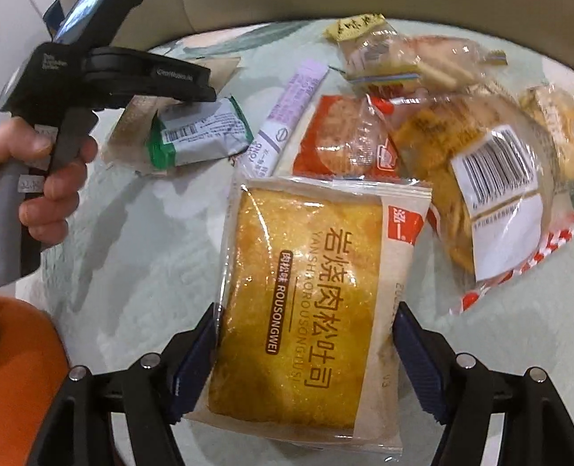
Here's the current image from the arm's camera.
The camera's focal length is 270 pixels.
1. If I'm looking through this camera, how far away is the purple stick sachet at (288, 112)? Reply in plain English.
Somewhere near 15.7 cm.
2. Could you estimate how far the spot at (258, 10) is from the camera? Reply in plain English.
About 22.3 cm.
3. Can you tell me whether the spot at (200, 251) or the spot at (345, 406) is closer to the camera? Reply in plain English.
Closer: the spot at (345, 406)
